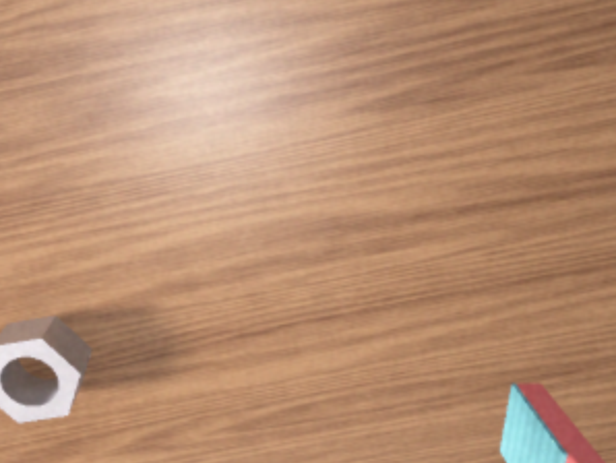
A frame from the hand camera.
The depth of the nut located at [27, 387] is 8.5 inches.
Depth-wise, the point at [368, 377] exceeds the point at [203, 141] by 1.5 inches.
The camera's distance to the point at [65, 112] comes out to 7.5 inches.
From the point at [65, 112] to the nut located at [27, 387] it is 4.1 inches.
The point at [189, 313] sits 8.6 inches from the camera.
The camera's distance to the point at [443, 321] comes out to 9.0 inches.
